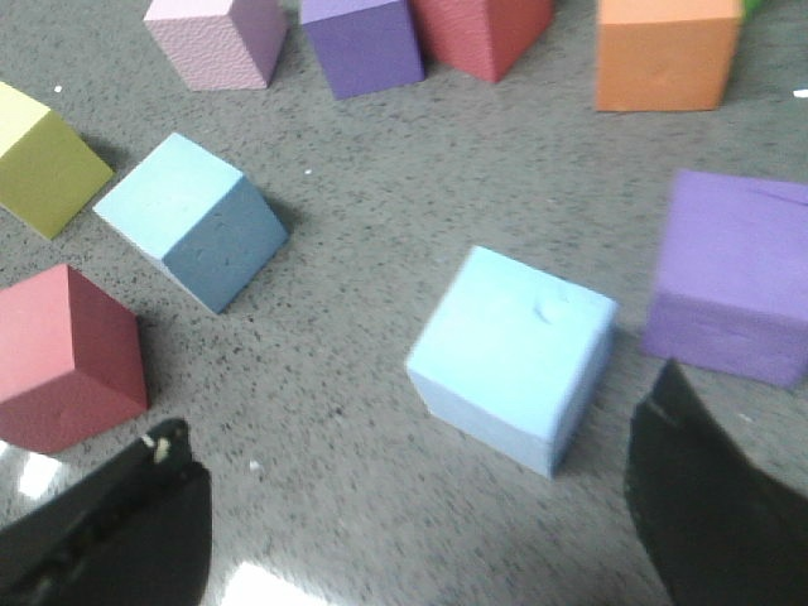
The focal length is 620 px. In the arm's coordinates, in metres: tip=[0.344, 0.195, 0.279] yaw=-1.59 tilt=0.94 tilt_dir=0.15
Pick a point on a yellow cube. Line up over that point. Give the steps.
Yellow cube: pixel (52, 173)
Where the gripper would land: (510, 576)
Error right in the image ~ -0.247 m
Error up in the image ~ 0.227 m
Image right, in the arm's axes = (cos(yaw), sin(yaw)) = (cos(-1.59), sin(-1.59)) = (-0.019, -1.000)
Image up, in the arm's axes = (-sin(yaw), cos(yaw)) = (1.000, -0.019)
Move = error right * image right + error up * image up = -0.247 * (-0.019, -1.000) + 0.227 * (1.000, -0.019) = (0.232, 0.243) m
Goal = tip + move = (0.344, 0.195) + (0.232, 0.243) = (0.576, 0.438) m
Length of the move = sqrt(0.232**2 + 0.243**2) = 0.336 m
Lined up to begin with (within 0.02 m)? 0.336 >= 0.02, so no
